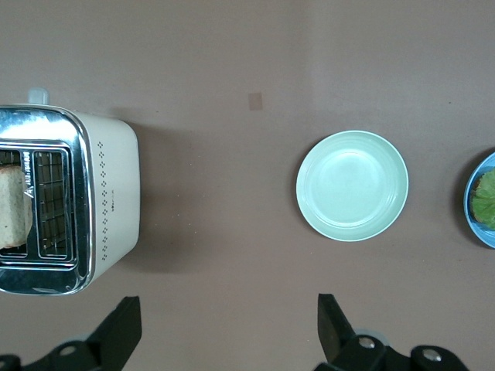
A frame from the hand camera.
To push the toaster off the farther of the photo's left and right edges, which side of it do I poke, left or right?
left
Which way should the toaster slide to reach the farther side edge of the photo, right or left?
right
